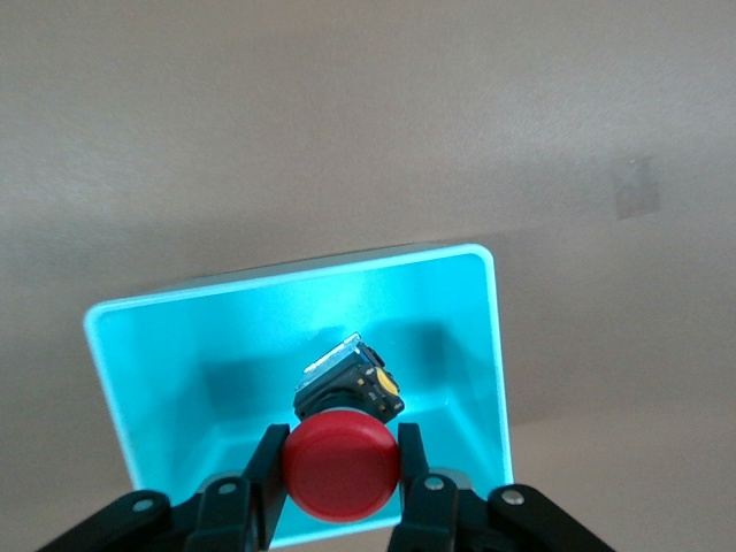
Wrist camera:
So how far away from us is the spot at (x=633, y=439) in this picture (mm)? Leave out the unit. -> 272
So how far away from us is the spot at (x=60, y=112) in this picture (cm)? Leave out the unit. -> 20.7
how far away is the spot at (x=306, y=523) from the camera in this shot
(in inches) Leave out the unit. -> 7.6
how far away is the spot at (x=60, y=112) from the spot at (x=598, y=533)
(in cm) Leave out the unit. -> 38.9
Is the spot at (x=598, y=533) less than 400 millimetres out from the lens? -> yes
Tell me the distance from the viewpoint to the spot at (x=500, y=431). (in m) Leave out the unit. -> 0.181
